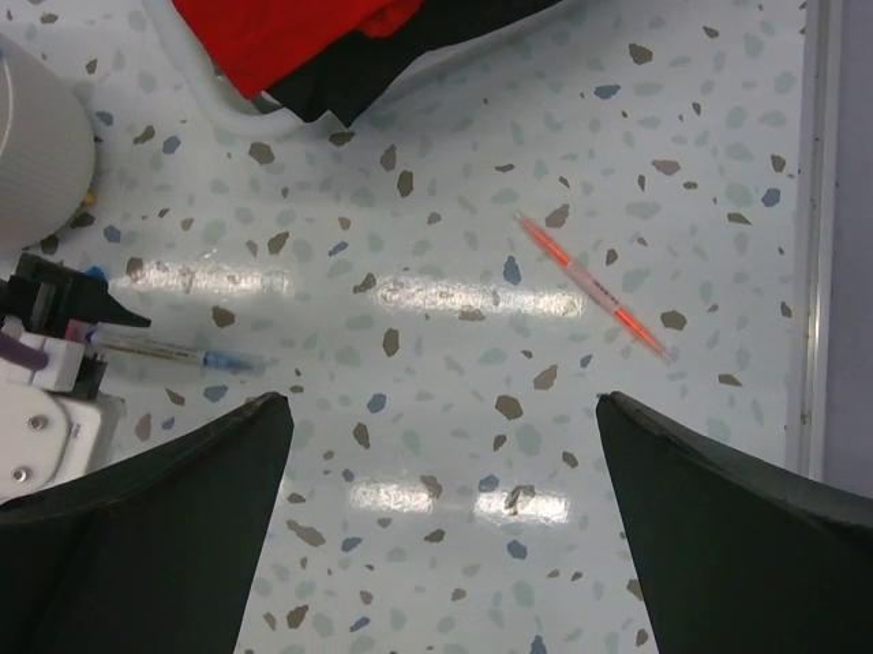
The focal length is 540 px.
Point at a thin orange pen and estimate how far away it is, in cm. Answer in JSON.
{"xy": [594, 284], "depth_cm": 38.7}
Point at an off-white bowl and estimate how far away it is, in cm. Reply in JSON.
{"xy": [34, 136], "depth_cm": 32.9}
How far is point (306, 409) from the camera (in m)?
0.396
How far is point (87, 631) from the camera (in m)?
0.069
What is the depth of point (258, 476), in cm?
12.4
